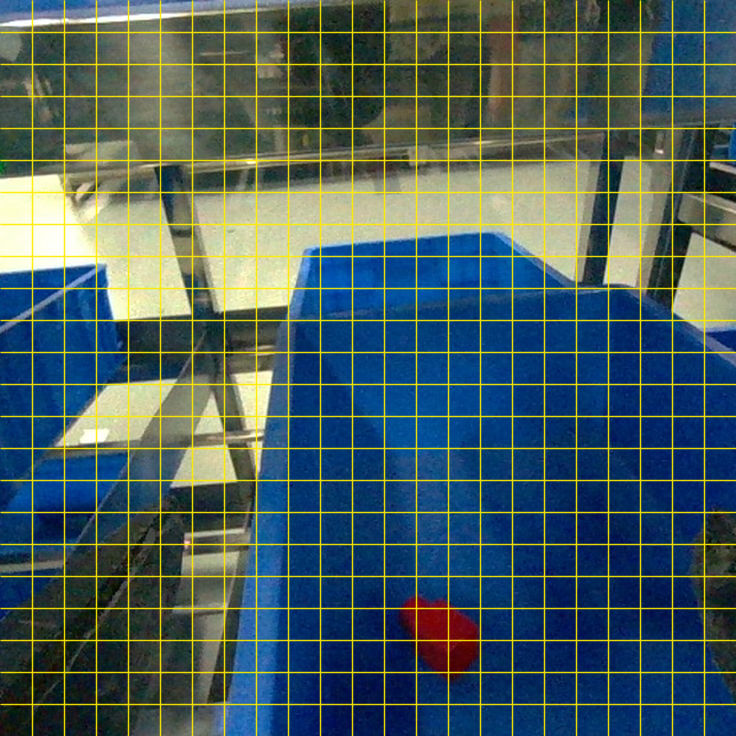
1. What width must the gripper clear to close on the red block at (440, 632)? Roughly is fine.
4 centimetres
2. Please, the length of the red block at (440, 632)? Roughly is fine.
6 centimetres
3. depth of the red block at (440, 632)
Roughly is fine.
42 centimetres
